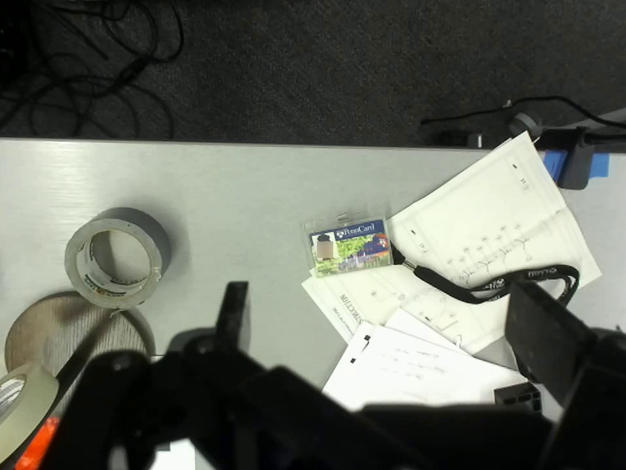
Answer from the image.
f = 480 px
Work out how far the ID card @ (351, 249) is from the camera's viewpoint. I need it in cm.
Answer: 55.2 cm
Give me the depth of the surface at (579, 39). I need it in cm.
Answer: 128.0 cm
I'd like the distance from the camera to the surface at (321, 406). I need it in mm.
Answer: 88 mm
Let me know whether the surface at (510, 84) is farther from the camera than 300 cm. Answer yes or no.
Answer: no
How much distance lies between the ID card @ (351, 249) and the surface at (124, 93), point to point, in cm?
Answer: 94.9 cm
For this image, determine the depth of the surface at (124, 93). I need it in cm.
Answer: 123.0 cm
